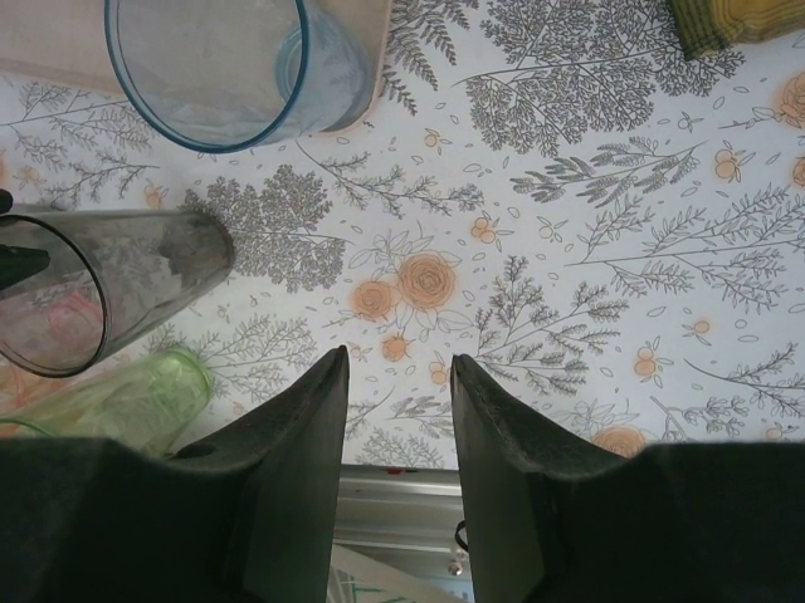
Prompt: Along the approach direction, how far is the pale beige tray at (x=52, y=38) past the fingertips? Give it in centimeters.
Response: 27.9 cm

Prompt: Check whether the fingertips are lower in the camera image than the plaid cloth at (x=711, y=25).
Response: Yes

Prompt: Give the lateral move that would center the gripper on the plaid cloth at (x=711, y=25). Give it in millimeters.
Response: Right by 157 mm

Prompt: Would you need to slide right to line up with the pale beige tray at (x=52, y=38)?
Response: No

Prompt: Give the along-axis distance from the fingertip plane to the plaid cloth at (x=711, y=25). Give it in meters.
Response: 0.187 m

